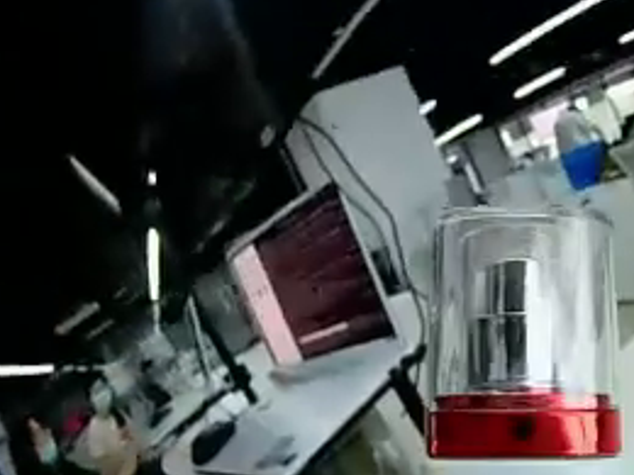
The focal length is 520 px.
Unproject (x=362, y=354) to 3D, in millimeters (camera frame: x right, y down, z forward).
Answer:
(60, 158, 691)

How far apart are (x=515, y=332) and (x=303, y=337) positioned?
0.739 m

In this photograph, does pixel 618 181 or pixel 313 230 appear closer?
pixel 313 230

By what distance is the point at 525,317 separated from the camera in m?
0.083

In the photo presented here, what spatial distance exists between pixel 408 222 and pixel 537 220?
4.665 meters

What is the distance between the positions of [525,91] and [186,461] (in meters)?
4.909

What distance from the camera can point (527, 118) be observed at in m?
5.093

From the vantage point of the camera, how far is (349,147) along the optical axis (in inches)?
188.97

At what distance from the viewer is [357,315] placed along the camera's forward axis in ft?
2.265

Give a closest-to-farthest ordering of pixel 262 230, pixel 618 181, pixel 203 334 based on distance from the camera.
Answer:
pixel 262 230 → pixel 203 334 → pixel 618 181

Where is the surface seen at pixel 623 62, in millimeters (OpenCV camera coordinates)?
(2976, -2031, 4577)

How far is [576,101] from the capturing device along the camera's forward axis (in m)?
4.871

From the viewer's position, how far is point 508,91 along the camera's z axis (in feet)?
16.926

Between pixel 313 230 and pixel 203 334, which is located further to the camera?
pixel 203 334

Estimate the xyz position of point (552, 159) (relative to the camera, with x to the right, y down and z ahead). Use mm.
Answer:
(1387, -517, 2907)

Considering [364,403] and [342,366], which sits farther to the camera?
[342,366]

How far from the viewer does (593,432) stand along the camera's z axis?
73mm

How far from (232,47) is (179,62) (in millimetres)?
176

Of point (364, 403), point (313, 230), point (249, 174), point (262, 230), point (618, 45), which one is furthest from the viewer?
point (618, 45)

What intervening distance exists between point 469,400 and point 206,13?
1.830 ft

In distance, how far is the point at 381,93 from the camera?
16.219 feet

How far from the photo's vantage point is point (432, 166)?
480.4 cm

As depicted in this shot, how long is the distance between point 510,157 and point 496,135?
0.288m
